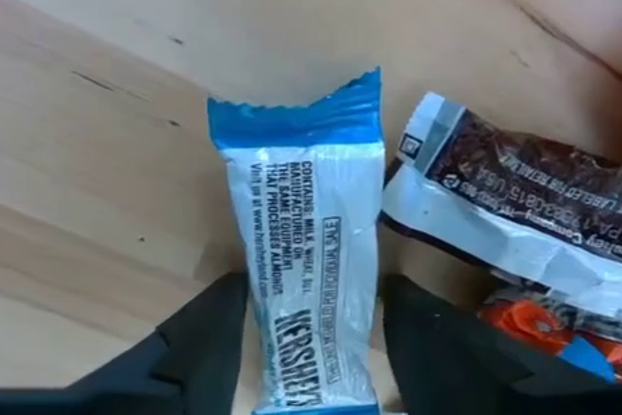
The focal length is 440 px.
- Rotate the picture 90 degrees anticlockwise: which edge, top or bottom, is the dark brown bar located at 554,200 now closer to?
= top
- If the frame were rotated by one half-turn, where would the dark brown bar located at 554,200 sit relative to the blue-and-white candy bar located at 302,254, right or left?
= left
